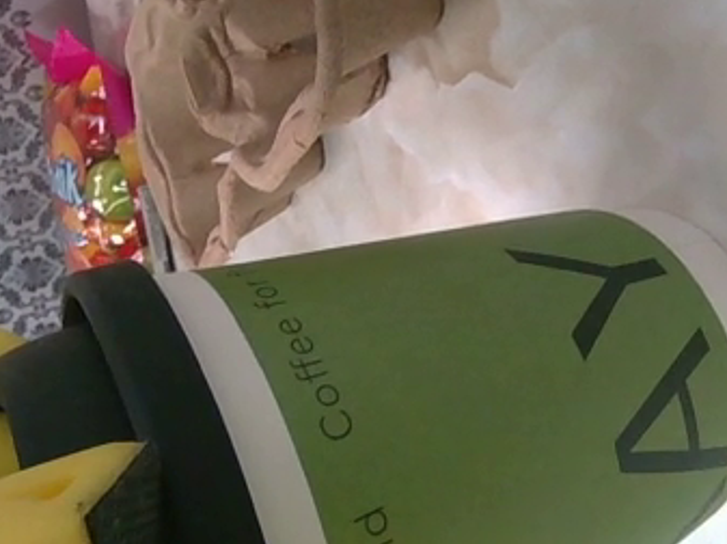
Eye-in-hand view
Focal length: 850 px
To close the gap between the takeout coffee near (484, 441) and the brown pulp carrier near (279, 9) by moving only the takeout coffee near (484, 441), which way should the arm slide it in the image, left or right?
left
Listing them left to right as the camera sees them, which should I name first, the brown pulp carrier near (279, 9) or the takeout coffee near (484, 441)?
the brown pulp carrier
